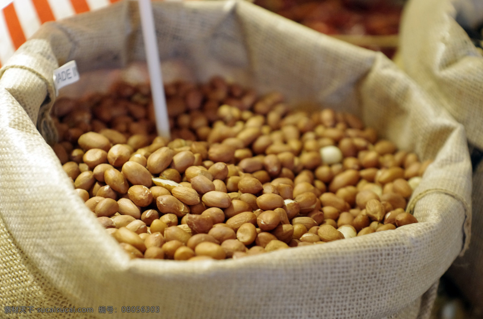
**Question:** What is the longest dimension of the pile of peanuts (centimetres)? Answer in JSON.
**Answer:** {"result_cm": 20.0}

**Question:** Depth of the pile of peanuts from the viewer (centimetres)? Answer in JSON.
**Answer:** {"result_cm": 32.7}

